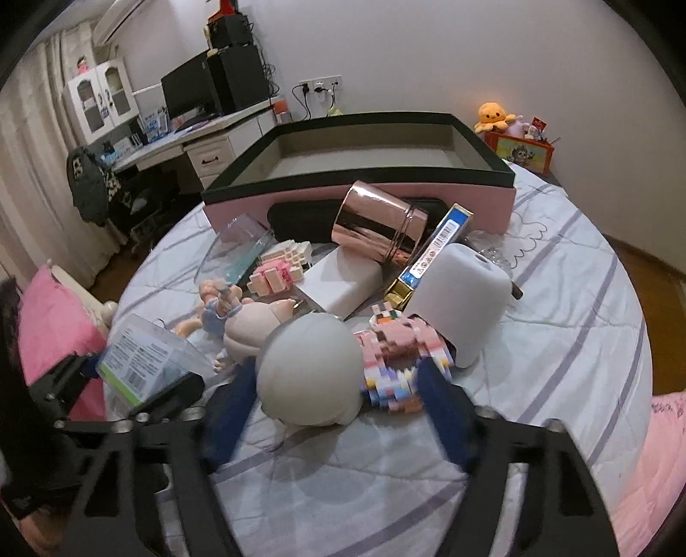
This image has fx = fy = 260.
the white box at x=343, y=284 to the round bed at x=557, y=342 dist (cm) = 15.1
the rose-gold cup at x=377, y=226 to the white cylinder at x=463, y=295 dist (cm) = 6.5
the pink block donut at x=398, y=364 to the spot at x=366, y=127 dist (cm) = 36.2
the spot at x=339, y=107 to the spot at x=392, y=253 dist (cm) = 140.6
